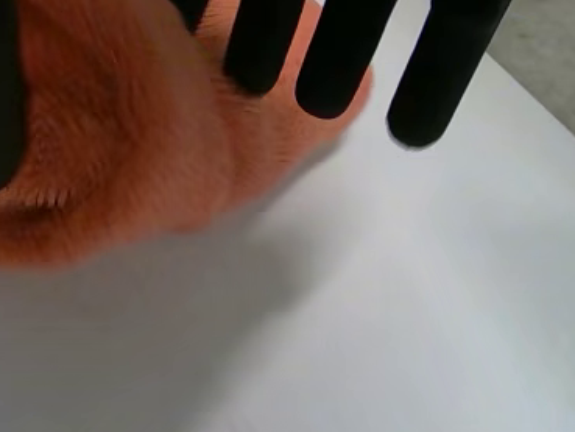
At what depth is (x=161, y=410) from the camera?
0.14 m

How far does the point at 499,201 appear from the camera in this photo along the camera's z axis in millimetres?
355

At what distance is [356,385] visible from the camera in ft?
0.61

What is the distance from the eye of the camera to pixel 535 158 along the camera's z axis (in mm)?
464

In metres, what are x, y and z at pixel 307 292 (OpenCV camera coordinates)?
(0.006, 0.024, 0.200)

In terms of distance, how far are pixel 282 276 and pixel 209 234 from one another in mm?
28

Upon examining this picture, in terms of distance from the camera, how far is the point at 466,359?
0.763 ft

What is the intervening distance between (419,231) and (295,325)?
0.11m

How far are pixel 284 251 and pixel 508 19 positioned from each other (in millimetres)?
492

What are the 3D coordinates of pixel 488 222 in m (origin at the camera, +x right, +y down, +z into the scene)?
(0.100, 0.003, 0.327)

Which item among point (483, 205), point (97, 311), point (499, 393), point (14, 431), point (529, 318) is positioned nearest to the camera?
point (14, 431)

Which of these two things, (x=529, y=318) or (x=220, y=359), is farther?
(x=529, y=318)

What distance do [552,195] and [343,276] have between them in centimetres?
26.1

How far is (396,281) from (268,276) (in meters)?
0.06

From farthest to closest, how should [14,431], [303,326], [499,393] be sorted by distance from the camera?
[499,393] > [303,326] > [14,431]

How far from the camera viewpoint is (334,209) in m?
0.24

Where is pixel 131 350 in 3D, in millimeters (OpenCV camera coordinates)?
(-37, 32, 145)

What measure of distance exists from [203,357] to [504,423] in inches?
4.68

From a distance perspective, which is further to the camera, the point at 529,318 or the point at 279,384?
the point at 529,318

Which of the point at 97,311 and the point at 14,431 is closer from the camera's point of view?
the point at 14,431

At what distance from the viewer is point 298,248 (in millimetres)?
212

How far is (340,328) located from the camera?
19.9cm

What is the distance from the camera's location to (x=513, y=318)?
0.28 metres
